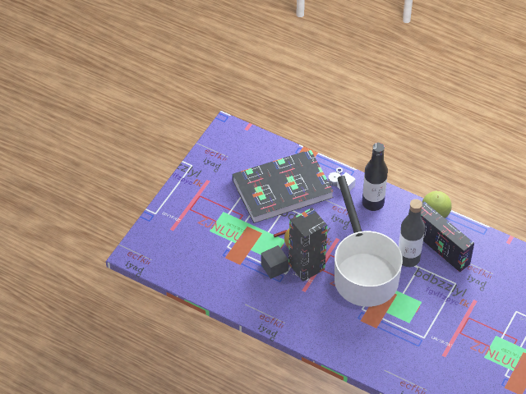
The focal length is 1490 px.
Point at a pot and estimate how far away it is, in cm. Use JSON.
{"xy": [366, 262], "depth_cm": 384.7}
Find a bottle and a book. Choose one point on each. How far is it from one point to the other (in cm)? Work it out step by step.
Bottle: at (375, 180), depth: about 384.7 cm
Book: at (282, 185), depth: about 396.8 cm
Gap across the image: about 23.8 cm
Depth gap = 396.8 - 384.7 = 12.1 cm
Total distance = sqrt(gap across the image^2 + depth gap^2) = sqrt(23.8^2 + 12.1^2) = 26.7 cm
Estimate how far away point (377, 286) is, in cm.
369.4
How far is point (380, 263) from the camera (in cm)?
384.6
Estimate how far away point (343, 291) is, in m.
3.766
